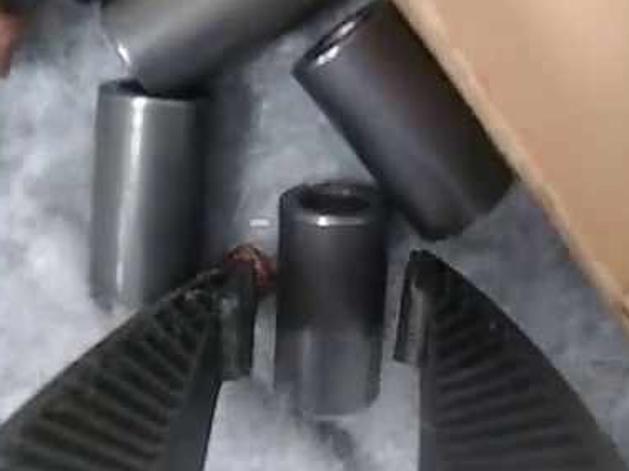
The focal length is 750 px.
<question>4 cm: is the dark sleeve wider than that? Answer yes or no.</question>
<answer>no</answer>
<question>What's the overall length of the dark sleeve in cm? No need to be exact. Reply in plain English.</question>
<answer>Looks like 4 cm.</answer>
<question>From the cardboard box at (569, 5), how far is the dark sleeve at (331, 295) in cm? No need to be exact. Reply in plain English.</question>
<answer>6 cm</answer>
